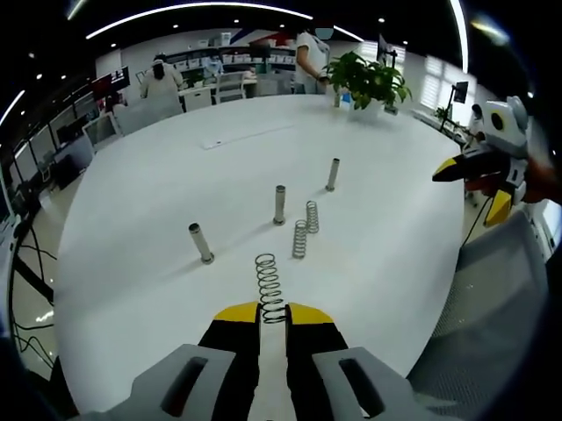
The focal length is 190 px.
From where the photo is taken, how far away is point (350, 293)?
7.21 inches

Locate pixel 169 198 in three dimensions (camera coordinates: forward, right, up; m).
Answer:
(0.289, -0.191, 0.037)

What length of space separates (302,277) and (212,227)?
137mm

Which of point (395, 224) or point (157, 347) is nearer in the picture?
point (157, 347)

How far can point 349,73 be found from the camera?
53.8 cm

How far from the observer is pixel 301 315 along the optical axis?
3.54 inches

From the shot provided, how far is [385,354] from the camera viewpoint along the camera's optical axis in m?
0.129

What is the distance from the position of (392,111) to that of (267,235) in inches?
57.23

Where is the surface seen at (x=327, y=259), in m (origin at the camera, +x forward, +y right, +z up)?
(0.215, 0.060, -0.048)

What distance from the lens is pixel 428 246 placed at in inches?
8.81

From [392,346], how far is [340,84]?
0.917 meters

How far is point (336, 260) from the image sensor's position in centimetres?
21.3

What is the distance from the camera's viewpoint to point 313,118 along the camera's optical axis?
63.8cm

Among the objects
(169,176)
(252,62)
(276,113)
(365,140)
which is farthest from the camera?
(252,62)

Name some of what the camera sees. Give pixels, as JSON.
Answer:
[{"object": "spring", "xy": [270, 282]}]

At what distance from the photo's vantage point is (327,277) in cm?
19.8

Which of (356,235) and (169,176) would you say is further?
(169,176)

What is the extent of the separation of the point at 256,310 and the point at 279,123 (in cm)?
60.8
